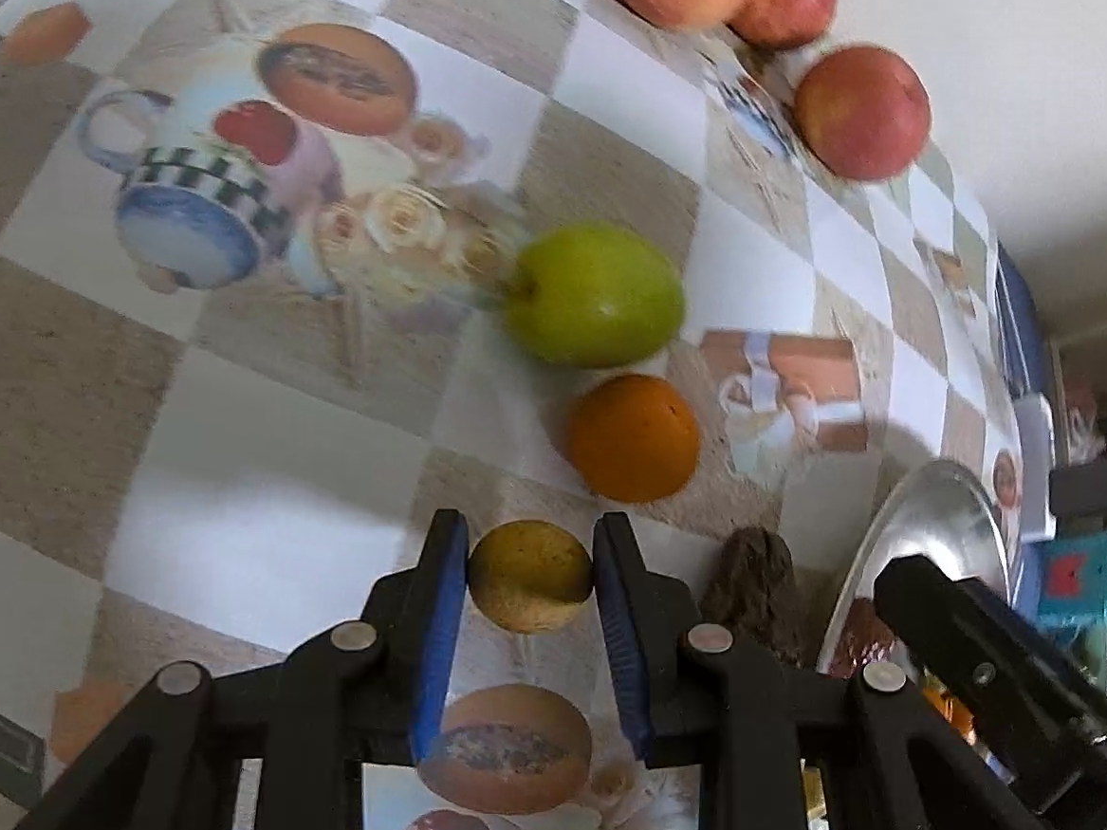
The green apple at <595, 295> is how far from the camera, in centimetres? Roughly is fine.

Roughly 14cm.

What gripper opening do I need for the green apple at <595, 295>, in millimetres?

Roughly 47mm.

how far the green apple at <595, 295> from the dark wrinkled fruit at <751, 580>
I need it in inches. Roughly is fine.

I'd say 4in.

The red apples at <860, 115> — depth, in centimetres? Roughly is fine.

Somewhere near 23cm.

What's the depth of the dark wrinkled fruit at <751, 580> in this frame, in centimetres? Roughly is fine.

Close to 16cm.

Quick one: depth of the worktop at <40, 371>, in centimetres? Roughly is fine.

Somewhere near 11cm.

